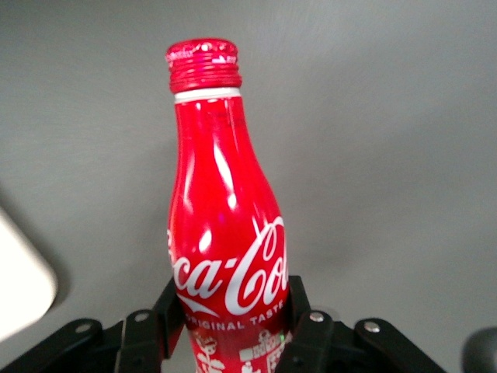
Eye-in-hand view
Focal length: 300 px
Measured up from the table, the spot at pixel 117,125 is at 0 cm.
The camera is 26 cm above the table.
